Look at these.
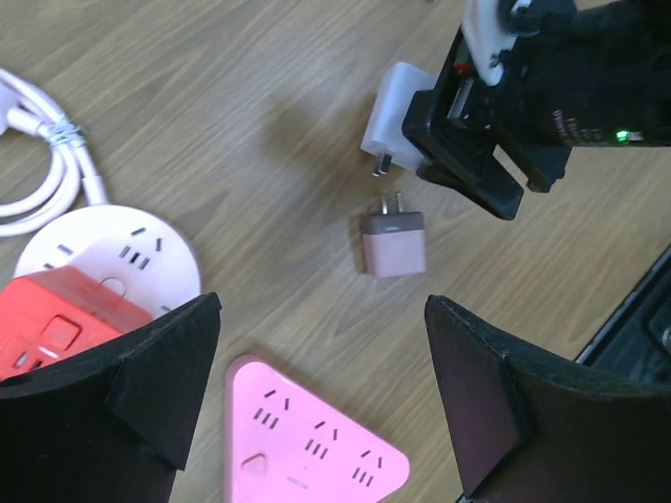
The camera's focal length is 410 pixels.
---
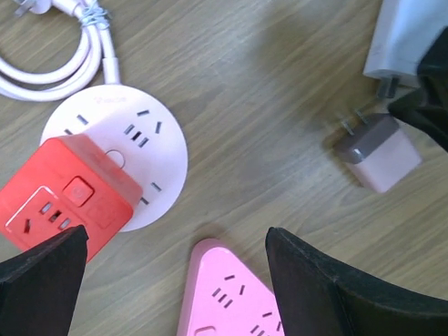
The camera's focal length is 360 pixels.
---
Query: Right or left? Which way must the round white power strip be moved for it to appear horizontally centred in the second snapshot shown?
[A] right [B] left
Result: [A]
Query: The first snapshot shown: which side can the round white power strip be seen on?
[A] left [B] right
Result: [A]
